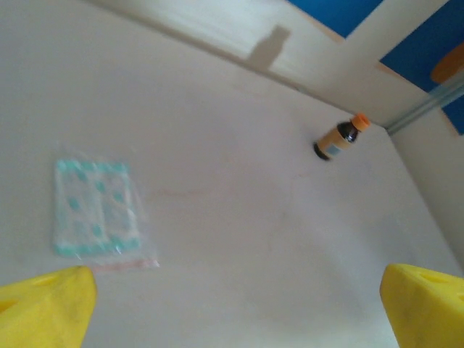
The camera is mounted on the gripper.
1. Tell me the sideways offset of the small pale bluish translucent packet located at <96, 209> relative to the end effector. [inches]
5.0 inches left.
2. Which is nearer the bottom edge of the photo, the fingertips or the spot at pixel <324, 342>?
The spot at pixel <324, 342>.
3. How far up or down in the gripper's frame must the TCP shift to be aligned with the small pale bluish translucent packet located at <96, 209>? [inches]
2.7 inches down.
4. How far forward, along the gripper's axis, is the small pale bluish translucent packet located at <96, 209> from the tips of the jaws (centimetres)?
Approximately 14.9 centimetres.
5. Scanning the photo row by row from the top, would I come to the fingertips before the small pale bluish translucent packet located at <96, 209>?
No.
